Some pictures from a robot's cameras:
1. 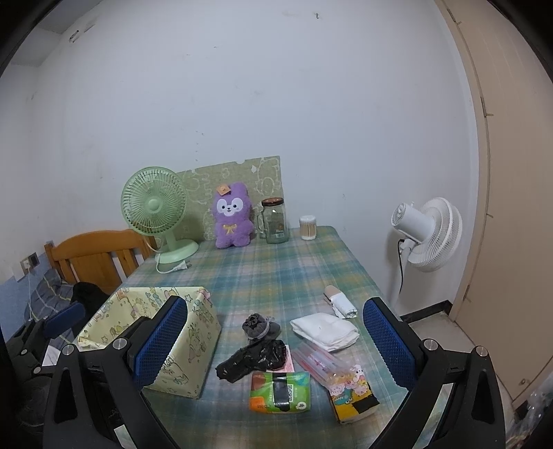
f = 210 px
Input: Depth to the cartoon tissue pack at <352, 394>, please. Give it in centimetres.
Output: The camera is 18.7 cm from the cartoon tissue pack at <352, 394>.
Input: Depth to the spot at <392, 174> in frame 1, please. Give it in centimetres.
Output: About 73.3 cm from the camera.
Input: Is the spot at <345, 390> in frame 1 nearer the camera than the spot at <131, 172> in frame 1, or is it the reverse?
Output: The spot at <345, 390> in frame 1 is the nearer one.
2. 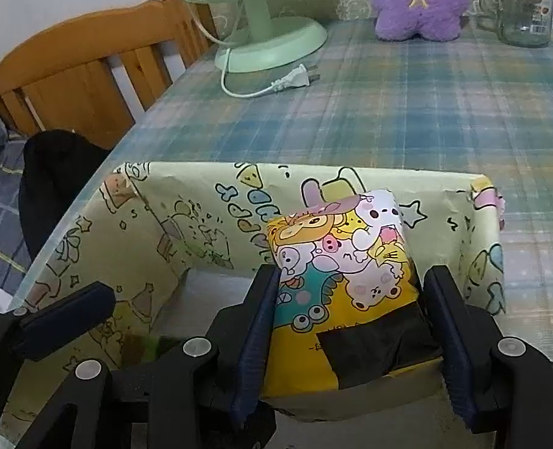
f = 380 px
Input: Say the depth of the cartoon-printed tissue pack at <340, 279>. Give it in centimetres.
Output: About 10.8 cm from the camera.
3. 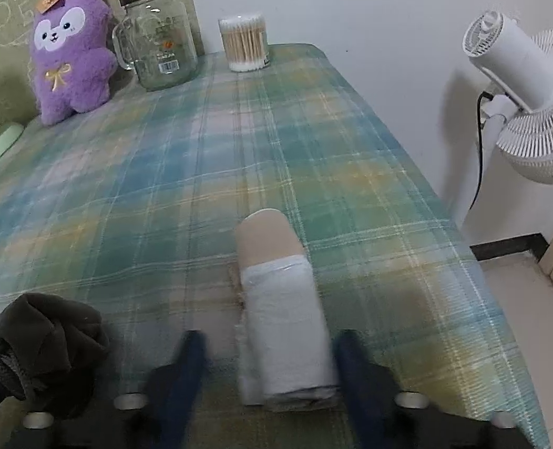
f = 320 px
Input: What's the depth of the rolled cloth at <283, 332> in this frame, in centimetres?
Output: Looks like 10.9 cm.
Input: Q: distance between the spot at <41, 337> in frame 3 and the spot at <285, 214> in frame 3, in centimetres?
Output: I get 13.3 cm.
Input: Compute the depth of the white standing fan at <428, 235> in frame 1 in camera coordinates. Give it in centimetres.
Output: 60.6 cm, roughly.
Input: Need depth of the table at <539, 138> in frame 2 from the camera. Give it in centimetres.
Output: It's roughly 26.1 cm from the lens.
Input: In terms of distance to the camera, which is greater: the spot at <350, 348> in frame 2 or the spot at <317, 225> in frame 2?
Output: the spot at <317, 225> in frame 2
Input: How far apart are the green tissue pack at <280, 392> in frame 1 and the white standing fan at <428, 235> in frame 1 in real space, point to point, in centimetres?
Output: Just about 69.8 cm.
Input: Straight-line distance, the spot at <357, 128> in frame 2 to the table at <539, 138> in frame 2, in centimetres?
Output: That's roughly 16.7 cm.
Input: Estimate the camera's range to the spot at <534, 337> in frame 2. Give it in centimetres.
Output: Somewhere near 16.6 cm.
